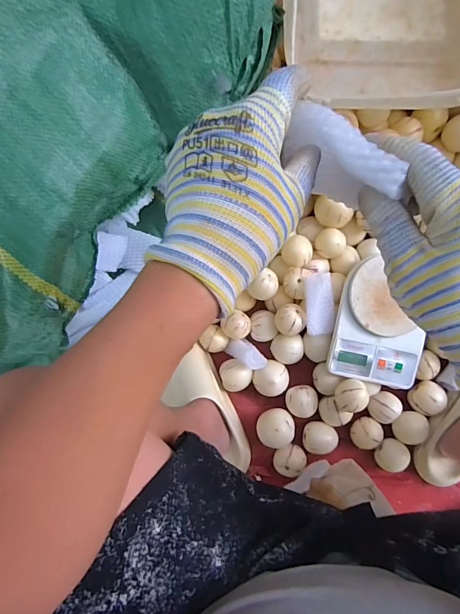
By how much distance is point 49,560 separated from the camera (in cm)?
20.0

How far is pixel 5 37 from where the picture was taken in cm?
41.1

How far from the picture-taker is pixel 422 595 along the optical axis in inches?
10.78

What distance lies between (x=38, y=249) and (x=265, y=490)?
38.0 centimetres

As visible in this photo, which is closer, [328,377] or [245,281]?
[245,281]

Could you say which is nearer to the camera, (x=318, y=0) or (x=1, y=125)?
(x=1, y=125)

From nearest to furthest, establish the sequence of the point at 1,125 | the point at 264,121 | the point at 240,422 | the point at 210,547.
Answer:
the point at 264,121 < the point at 210,547 < the point at 1,125 < the point at 240,422

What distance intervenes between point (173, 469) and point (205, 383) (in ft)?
1.052

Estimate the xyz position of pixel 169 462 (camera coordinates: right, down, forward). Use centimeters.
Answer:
(-5.4, 14.4, 34.4)

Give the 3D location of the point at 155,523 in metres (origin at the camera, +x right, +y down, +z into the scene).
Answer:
(-0.061, 0.179, 0.305)

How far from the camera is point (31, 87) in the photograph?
42.3 cm

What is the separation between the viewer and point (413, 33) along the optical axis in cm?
56.2

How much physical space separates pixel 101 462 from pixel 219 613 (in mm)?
176

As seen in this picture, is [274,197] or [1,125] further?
[1,125]

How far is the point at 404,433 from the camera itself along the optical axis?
0.680m

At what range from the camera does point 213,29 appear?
1.444 feet

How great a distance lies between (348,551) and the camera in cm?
34.9

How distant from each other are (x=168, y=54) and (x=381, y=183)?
0.331m

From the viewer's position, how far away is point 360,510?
36.7cm

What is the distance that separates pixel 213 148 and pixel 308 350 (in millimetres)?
538

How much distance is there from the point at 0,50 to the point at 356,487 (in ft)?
2.250

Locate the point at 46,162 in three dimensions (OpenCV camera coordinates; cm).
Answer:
(-18.8, -14.6, 42.4)

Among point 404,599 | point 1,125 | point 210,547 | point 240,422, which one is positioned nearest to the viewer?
point 404,599
